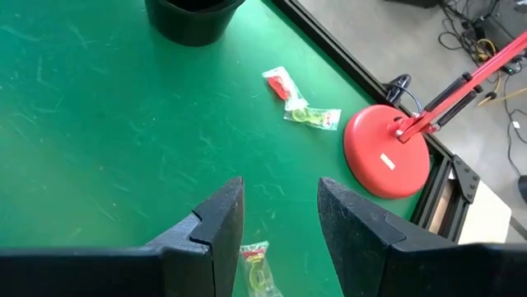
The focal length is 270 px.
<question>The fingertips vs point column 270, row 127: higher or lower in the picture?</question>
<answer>lower</answer>
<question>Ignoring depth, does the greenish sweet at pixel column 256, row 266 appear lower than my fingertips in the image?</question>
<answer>yes</answer>
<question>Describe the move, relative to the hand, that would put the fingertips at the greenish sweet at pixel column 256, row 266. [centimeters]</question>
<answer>1.7 to the left, 17.6 down and 13.9 forward</answer>
